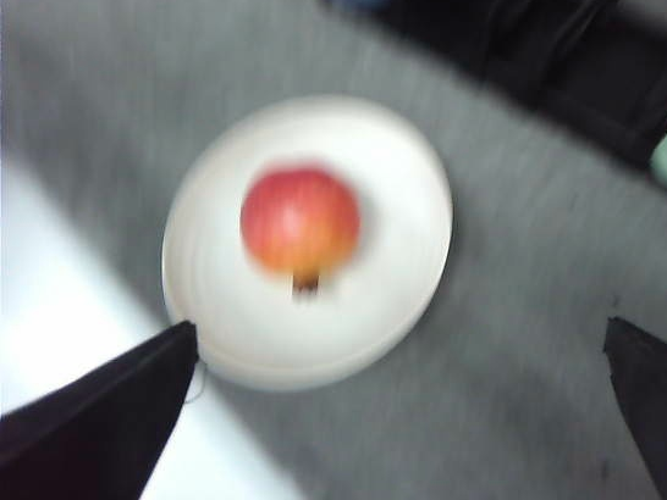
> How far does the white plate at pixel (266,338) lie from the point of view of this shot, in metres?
0.367 metres
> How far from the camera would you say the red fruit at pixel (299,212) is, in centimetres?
32.9 centimetres
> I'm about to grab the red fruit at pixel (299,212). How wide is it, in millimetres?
75 millimetres
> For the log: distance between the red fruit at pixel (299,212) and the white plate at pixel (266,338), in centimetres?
9.7 centimetres
